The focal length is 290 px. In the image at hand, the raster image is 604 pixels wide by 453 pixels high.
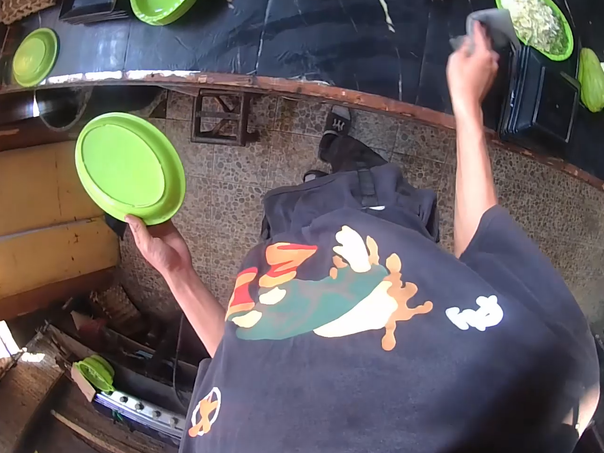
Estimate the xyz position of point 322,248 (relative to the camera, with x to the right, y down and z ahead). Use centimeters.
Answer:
(2.5, 2.7, 35.8)

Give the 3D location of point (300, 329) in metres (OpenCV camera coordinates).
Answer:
(-0.002, 0.095, 0.255)

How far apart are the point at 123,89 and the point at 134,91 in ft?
0.274

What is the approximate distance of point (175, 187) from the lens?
418 mm

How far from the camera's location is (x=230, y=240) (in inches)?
60.58

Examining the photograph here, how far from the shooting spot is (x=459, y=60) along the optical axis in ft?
1.074

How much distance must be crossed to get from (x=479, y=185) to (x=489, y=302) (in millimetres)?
211

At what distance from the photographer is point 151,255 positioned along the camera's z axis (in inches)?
15.82

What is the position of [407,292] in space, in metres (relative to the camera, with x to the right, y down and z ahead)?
(0.094, 0.060, 0.241)

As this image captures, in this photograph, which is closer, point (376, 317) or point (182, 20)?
point (376, 317)

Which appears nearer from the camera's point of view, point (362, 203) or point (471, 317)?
point (471, 317)

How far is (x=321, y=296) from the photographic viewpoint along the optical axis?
277 millimetres

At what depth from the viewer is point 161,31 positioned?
1.378 feet

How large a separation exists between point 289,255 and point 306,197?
0.414ft

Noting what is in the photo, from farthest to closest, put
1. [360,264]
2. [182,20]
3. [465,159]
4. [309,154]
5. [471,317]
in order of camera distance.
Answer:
1. [309,154]
2. [182,20]
3. [465,159]
4. [360,264]
5. [471,317]

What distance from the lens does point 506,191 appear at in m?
1.314

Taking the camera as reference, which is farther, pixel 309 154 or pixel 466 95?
pixel 309 154

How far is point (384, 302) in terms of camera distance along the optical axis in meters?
0.238

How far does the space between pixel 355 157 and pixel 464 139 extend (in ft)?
0.888

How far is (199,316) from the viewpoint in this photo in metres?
0.431

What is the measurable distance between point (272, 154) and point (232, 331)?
112.7 centimetres

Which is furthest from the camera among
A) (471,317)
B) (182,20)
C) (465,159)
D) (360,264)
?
(182,20)

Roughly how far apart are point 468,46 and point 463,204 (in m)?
0.252
